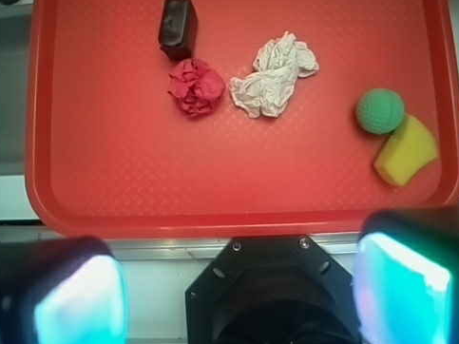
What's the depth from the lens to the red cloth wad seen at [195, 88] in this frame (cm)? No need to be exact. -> 28
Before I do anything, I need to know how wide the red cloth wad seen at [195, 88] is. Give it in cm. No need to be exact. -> 5
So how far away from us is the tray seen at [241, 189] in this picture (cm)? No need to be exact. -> 29
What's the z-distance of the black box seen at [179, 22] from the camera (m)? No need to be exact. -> 0.27
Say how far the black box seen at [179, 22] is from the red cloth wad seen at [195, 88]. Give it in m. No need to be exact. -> 0.06
